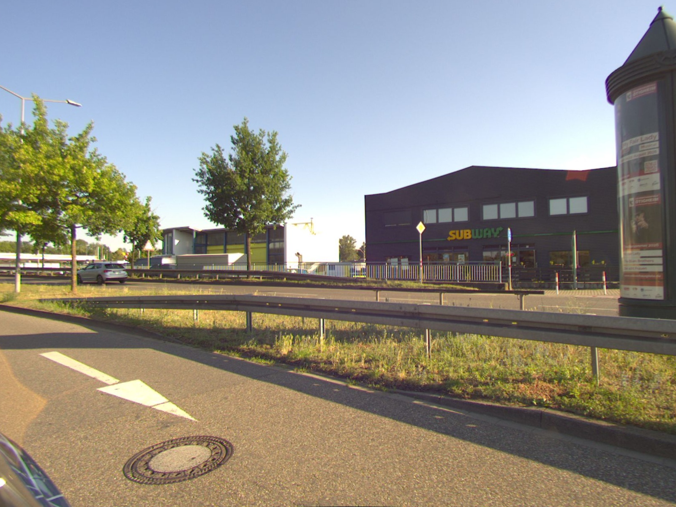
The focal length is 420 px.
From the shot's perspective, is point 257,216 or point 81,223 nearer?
point 81,223

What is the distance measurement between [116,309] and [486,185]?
83.1 ft

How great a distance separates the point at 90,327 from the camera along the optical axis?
10285 millimetres

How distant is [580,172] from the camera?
26.5 meters

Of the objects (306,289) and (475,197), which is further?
(475,197)

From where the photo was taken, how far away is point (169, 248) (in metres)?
51.7

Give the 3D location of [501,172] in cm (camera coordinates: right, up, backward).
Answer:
(1146, 555, -2913)

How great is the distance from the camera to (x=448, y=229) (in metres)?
31.0

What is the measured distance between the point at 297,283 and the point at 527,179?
17093 mm

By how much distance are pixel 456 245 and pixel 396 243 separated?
15.6 feet

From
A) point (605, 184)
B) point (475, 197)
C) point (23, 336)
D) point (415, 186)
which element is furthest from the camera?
point (415, 186)

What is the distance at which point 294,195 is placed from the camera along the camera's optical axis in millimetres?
27295

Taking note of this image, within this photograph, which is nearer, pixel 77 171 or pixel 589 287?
pixel 77 171

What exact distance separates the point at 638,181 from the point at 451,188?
24.8 meters

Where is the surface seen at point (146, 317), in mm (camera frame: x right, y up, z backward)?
(-4443, -1456, -9987)

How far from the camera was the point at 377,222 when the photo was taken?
34.1m

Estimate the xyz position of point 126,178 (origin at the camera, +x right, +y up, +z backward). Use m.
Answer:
(-9.99, 3.44, -20.32)

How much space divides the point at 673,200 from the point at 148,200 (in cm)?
3454

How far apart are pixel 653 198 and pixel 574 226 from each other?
2266 centimetres

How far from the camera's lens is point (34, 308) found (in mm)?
13915

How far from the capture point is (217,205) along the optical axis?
86.9 feet

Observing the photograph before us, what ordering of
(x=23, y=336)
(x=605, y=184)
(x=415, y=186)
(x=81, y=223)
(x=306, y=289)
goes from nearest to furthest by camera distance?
(x=23, y=336) → (x=81, y=223) → (x=306, y=289) → (x=605, y=184) → (x=415, y=186)

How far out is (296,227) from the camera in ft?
164
